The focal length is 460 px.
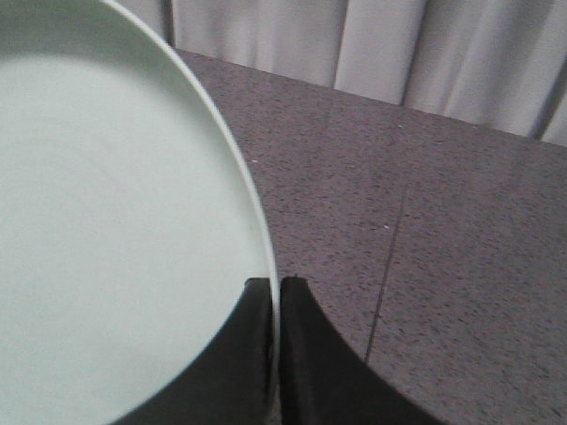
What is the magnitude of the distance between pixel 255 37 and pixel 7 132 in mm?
533

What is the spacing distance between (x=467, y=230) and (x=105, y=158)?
0.384 meters

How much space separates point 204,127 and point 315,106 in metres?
0.477

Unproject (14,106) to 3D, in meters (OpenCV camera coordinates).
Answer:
(-0.081, -0.032, 0.138)

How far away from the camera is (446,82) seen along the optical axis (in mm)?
572

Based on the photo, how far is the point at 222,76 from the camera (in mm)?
622

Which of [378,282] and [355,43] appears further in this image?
[355,43]

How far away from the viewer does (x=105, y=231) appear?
5.40 inches

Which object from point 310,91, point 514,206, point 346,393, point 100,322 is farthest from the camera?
point 310,91

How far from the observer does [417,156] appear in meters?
0.524

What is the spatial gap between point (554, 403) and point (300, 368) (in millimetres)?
332

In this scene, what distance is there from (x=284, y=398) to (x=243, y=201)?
0.183 feet

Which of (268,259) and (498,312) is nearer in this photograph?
(268,259)

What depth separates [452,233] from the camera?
44.0cm

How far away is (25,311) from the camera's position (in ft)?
0.482

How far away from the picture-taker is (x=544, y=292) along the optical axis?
0.400m

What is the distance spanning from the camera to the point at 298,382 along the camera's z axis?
69mm

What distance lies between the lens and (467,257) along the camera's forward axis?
418 millimetres

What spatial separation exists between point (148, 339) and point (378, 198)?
362 mm

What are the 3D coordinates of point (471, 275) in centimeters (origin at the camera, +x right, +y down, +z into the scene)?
(16.1, 5.4, 40.3)

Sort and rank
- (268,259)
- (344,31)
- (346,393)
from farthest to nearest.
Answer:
(344,31), (268,259), (346,393)

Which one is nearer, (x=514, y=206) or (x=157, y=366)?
(x=157, y=366)

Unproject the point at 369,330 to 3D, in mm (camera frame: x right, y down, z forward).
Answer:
(64, 89, 354)
